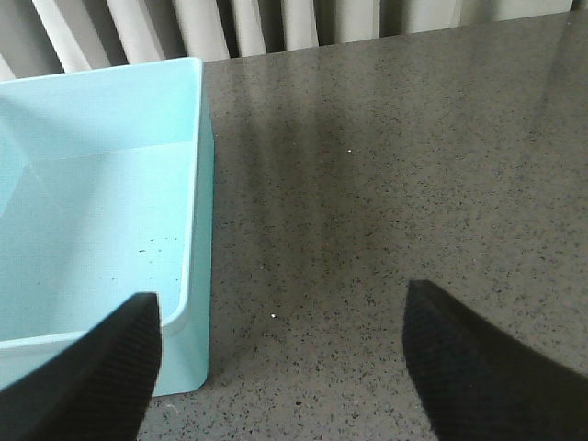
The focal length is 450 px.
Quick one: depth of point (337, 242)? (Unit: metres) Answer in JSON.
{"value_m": 0.406}
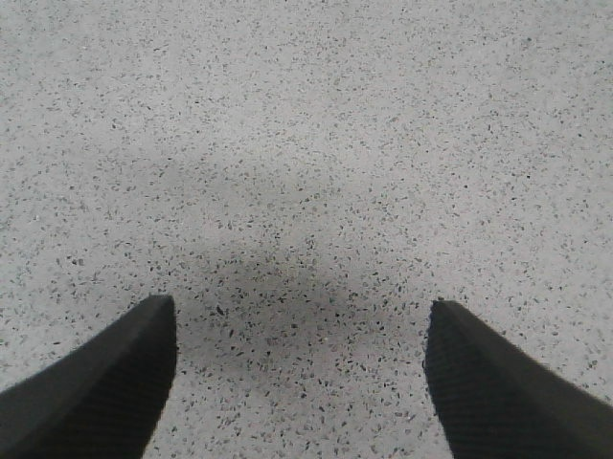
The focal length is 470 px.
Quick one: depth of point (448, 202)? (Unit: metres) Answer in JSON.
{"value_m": 0.284}
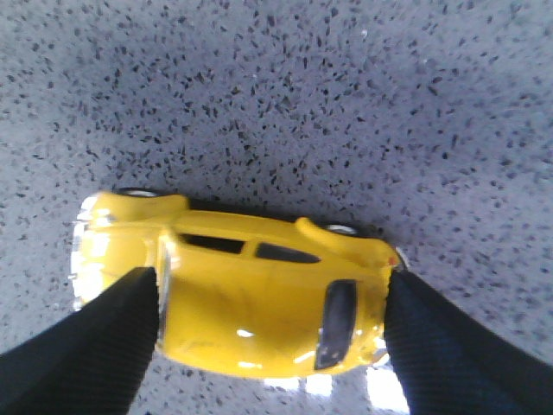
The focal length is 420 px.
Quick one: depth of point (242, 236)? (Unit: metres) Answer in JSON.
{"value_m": 0.120}
